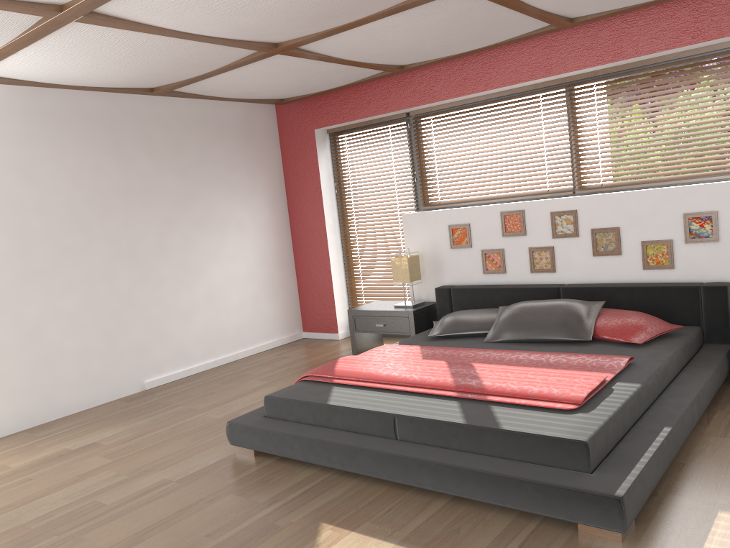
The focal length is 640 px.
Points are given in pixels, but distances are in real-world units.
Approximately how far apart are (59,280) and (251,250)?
190 centimetres

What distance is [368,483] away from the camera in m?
3.03

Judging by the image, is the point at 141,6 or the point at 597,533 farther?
the point at 141,6

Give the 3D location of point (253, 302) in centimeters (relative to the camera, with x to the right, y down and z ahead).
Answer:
(-109, 28, 624)

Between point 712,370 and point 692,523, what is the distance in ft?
4.68

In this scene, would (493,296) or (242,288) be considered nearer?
(493,296)

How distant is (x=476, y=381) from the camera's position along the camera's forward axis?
3.23 m

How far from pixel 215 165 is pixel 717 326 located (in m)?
4.29

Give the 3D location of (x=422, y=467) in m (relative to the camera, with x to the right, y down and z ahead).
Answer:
(0.25, 0.84, 2.77)

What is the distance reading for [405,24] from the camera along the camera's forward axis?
3.80 meters

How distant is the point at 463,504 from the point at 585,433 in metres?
0.60

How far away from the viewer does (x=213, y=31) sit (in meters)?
3.52

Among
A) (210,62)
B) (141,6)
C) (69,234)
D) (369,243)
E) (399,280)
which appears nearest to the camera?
(141,6)

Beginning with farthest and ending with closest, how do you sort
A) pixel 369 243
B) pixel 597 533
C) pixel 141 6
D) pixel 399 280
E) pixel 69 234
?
pixel 369 243 > pixel 399 280 > pixel 69 234 > pixel 141 6 > pixel 597 533

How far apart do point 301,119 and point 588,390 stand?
170 inches

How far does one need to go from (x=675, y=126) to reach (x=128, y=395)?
460 cm

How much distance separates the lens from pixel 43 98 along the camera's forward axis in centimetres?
470

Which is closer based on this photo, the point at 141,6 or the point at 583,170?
the point at 141,6

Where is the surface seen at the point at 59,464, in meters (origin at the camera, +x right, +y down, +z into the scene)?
(-1.81, 1.12, 3.77)

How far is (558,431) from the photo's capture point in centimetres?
260

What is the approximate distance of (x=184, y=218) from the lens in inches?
222

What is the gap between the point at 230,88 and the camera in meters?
5.03

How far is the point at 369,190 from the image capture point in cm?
617
